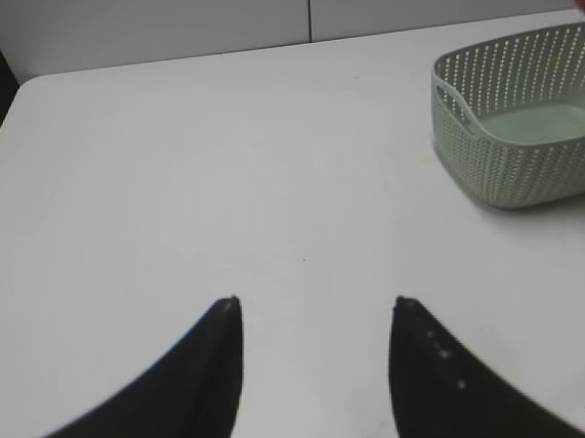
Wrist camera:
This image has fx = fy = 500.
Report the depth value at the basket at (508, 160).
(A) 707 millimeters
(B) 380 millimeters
B
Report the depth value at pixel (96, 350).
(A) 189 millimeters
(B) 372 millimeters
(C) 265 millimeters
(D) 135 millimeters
B
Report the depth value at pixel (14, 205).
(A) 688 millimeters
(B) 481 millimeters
B
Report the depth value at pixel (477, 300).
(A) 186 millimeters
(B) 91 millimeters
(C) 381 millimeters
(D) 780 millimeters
C
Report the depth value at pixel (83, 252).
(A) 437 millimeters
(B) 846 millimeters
A
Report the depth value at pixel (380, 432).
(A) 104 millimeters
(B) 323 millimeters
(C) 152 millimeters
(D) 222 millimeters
B
